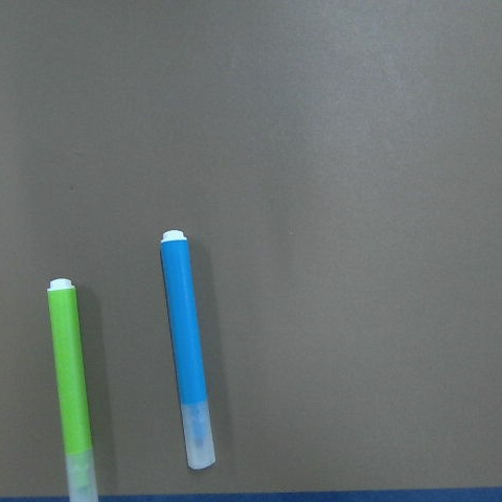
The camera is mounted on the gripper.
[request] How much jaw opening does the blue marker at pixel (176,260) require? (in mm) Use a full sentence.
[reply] The blue marker at pixel (176,260) is roughly 15 mm across.
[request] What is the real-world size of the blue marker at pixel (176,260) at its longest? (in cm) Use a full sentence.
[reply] Judging from the image, the blue marker at pixel (176,260) is about 13.5 cm long.
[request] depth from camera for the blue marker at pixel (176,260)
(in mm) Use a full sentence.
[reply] The distance between the lens and the blue marker at pixel (176,260) is 276 mm.
